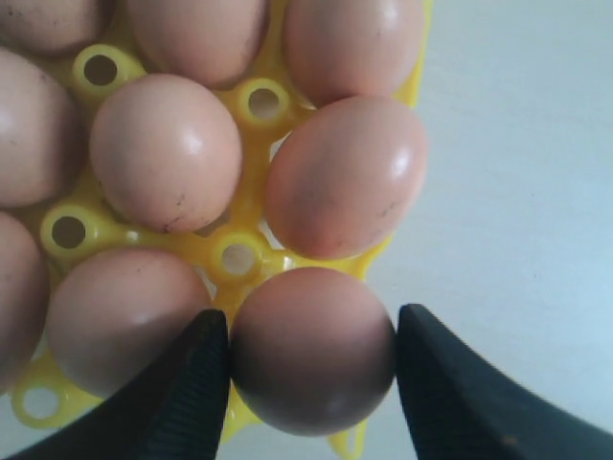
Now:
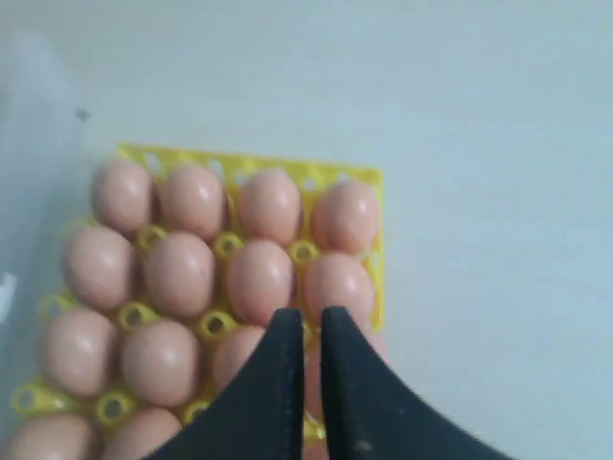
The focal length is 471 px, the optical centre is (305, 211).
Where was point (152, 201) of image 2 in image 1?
out of view
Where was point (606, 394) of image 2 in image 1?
out of view
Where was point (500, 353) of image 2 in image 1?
[572, 170]
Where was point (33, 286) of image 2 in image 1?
out of view
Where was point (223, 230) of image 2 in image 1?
out of view
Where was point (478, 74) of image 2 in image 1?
out of view
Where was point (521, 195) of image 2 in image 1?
out of view
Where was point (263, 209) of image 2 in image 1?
out of view
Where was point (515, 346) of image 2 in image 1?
[596, 163]
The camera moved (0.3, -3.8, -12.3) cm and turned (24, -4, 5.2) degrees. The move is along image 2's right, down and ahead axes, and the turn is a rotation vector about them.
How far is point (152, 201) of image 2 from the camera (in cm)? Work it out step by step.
In image 1: out of view, so can't triangulate
Depth by eye ≈ 29.6 cm
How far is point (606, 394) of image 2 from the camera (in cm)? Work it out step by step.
In image 1: out of view, so can't triangulate
Depth by eye ≈ 30.4 cm
